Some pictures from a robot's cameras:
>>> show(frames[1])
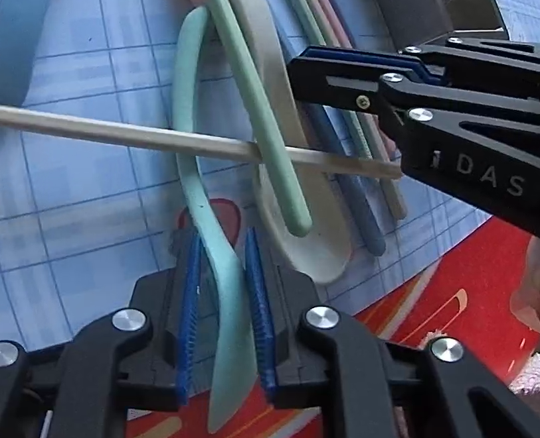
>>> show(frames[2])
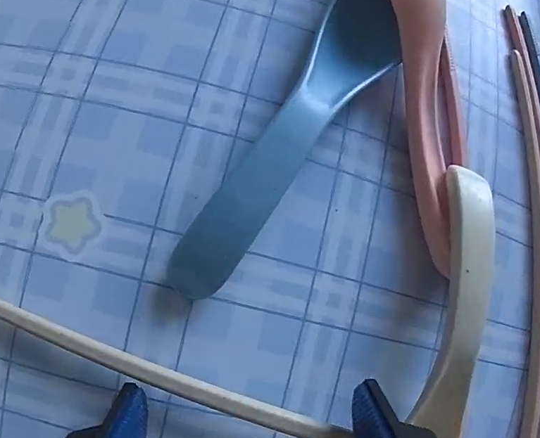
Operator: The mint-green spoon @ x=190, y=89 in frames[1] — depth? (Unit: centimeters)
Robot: 13.1 cm
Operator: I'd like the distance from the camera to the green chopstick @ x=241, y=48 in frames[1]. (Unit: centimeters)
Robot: 12.6 cm
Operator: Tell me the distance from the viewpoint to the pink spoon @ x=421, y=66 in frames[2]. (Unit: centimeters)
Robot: 13.7 cm
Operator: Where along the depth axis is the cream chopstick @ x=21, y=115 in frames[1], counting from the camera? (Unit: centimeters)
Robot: 9.3 cm
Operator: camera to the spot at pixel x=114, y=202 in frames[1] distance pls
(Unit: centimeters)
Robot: 12.8 cm
